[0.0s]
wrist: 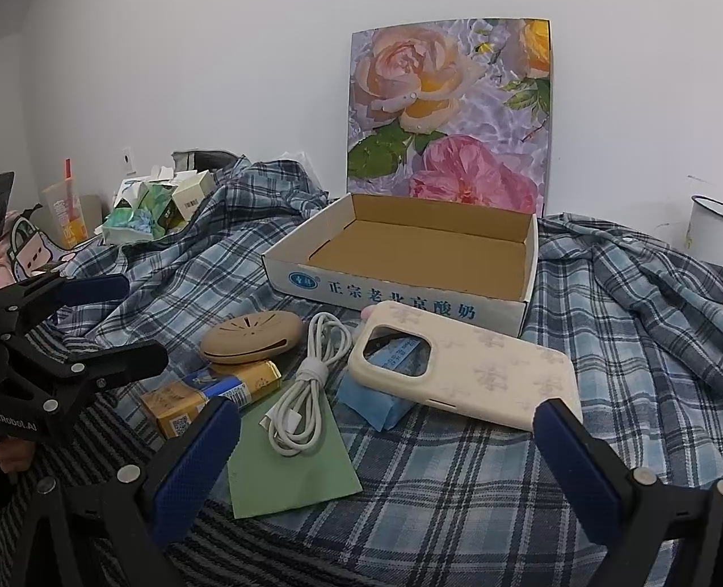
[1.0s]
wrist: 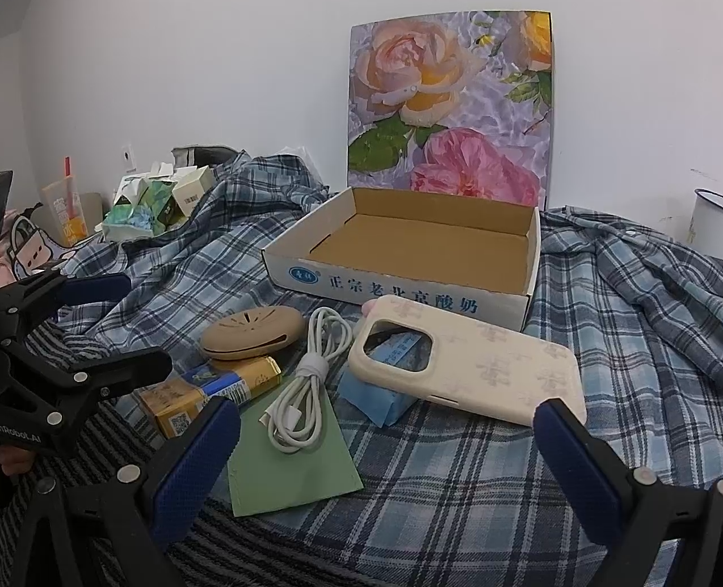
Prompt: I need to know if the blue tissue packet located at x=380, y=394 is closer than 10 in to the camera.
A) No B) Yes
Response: B)

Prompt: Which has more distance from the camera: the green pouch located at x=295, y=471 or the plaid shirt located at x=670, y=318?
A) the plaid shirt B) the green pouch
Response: A)

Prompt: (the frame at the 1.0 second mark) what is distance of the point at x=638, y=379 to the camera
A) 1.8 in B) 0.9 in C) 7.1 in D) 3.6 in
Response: C)

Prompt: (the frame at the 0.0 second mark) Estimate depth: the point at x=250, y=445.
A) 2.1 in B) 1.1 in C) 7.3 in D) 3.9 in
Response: C)

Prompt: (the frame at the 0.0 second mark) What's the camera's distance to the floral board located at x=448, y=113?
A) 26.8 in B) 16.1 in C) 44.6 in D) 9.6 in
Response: B)

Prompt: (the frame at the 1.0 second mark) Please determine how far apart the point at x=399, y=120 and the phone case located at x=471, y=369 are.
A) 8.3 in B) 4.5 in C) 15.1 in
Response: C)

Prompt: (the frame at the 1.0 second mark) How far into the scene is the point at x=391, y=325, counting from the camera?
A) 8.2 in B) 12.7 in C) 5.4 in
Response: A)

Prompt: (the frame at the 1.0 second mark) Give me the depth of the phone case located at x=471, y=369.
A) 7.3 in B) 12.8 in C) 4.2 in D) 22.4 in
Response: A)

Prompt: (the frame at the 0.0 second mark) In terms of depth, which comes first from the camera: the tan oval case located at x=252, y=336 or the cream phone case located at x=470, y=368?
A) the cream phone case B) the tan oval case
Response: A)

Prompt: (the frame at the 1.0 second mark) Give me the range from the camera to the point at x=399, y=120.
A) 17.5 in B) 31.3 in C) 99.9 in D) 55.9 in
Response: A)

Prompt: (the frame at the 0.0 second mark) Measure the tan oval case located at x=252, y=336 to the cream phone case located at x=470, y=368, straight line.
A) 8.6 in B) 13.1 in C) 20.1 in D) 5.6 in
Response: D)

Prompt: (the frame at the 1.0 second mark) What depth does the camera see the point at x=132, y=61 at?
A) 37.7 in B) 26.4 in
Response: B)

